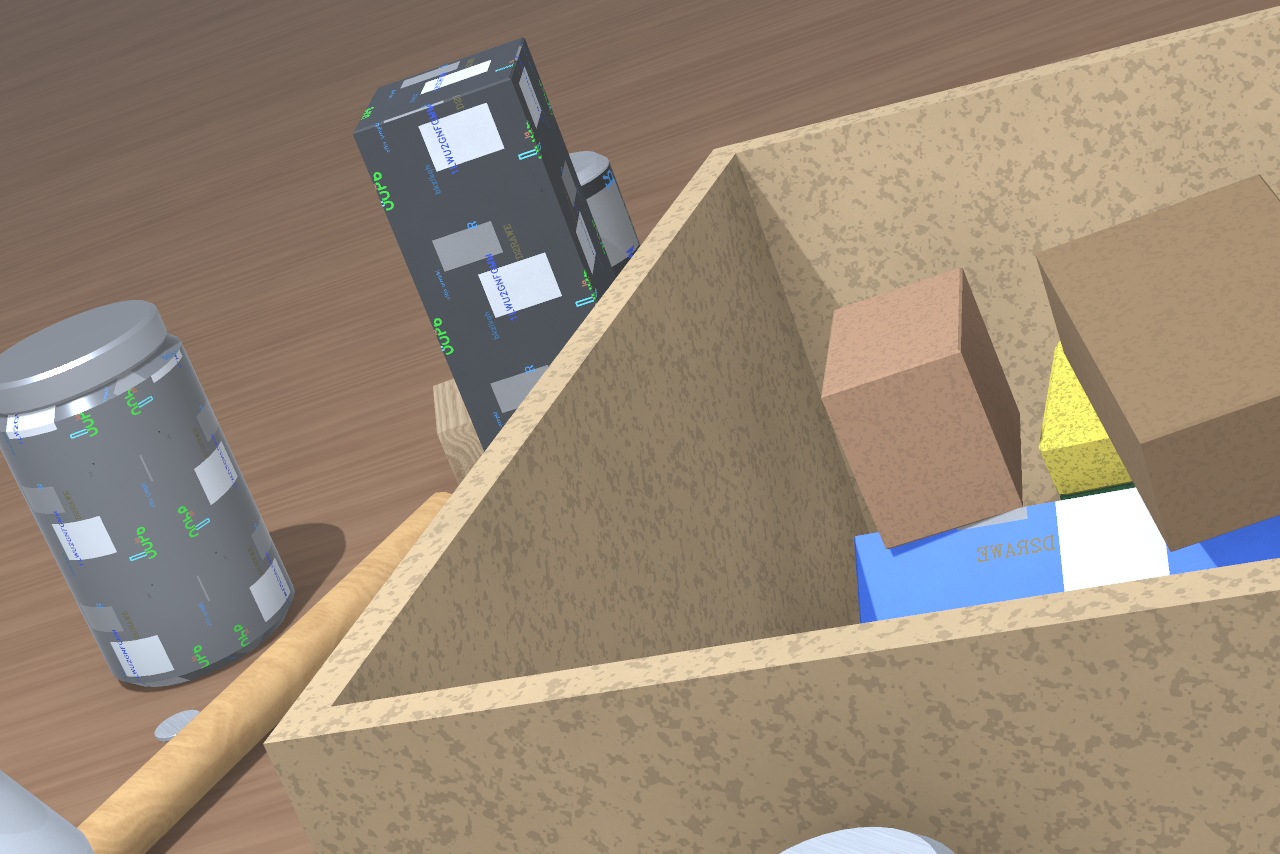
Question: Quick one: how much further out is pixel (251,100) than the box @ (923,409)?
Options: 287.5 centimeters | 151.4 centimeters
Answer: 151.4 centimeters

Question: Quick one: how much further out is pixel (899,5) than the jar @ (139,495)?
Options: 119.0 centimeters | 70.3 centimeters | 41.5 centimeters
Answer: 70.3 centimeters

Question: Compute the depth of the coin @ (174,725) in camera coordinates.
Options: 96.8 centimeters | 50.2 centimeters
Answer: 96.8 centimeters

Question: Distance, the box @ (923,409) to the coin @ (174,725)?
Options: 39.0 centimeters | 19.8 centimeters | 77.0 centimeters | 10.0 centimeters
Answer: 39.0 centimeters

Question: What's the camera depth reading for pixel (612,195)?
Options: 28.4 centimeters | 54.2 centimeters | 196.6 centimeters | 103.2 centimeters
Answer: 103.2 centimeters

